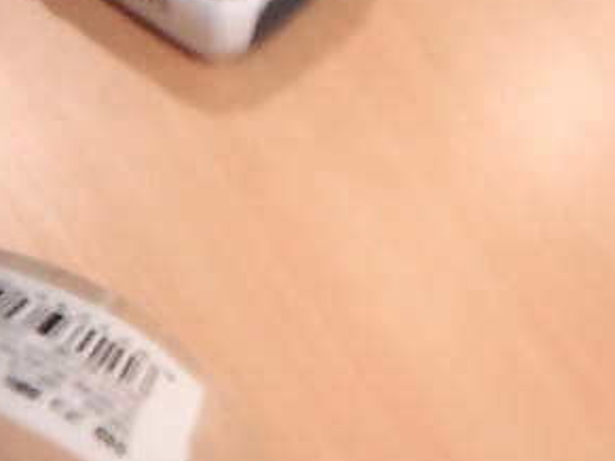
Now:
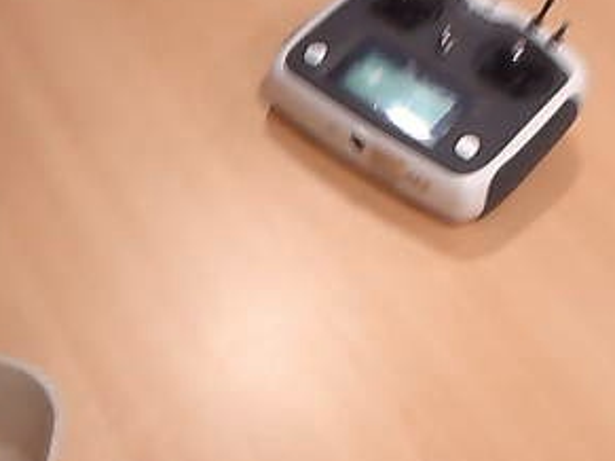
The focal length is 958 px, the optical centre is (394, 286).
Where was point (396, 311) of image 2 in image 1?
[111, 182]
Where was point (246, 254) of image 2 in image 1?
out of view
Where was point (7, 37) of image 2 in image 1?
out of view
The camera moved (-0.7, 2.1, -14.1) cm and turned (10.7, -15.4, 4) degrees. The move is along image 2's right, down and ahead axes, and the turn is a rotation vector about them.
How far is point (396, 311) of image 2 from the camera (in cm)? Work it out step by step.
Same point in image 1: (111, 182)
Lens distortion: small
Without the rotation = (111, 182) rotated by (-10.7, 15.4, -4) degrees = (377, 373)
Shift in y = 373 - 311 = 62 px
Pixels from centre = 373 - 286 = 87 px
Depth = (focal length · move down - pixels from centre · move ahead) / shift = (958 · 2.1 - 87 · (-14.1)) / 62 = (2011.8 - (-1226.7)) / 62 = 3238.5 / 62 = 52.2 cm
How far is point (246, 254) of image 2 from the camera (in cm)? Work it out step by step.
Same point in image 1: out of view, so can't triangulate
Depth by eye ≈ 54.2 cm
